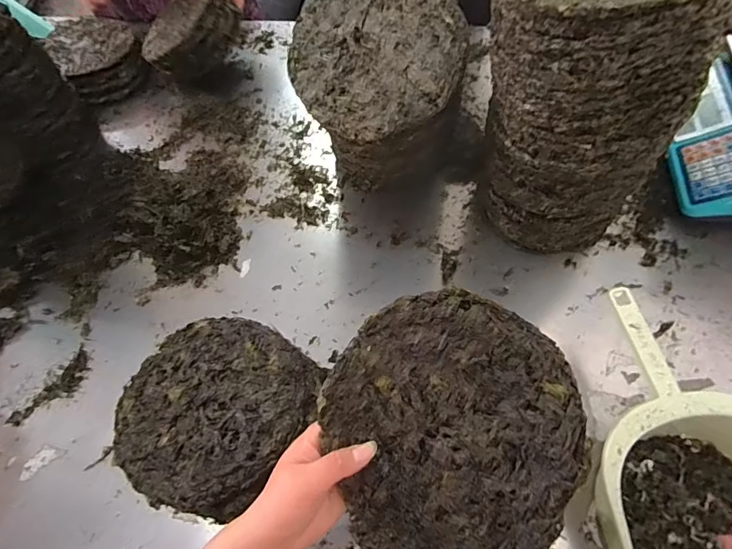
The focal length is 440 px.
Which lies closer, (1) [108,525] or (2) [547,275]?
(1) [108,525]

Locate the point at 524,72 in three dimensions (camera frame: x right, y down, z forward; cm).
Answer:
(15.1, -19.1, 41.4)

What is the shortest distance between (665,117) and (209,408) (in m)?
0.547

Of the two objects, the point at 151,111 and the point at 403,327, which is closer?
the point at 403,327

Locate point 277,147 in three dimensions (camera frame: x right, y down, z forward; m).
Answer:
(-0.165, -0.238, 0.816)

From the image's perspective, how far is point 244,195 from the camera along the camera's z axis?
757mm

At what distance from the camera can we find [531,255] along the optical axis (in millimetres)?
670

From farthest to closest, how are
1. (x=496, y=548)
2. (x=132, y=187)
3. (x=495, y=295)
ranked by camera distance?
(x=132, y=187) → (x=495, y=295) → (x=496, y=548)

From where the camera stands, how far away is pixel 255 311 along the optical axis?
0.644m

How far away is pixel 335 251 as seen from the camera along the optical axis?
0.691m

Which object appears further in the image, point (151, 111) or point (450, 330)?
point (151, 111)

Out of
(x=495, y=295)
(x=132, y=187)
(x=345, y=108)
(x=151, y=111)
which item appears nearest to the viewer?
(x=345, y=108)

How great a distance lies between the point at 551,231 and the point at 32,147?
0.866m

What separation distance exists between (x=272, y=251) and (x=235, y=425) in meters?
0.314

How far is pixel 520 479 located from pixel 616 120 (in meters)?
0.336

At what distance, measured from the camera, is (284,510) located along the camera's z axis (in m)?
0.324

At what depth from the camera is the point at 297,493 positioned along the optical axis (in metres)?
0.324

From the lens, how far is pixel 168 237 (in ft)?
2.269

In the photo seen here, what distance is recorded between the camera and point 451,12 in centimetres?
49.8

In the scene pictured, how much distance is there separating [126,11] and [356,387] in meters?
1.139

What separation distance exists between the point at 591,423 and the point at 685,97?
373 millimetres

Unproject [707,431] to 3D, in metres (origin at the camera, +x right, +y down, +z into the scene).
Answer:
(0.406, 0.187, 0.519)

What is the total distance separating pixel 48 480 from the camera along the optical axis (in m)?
0.546
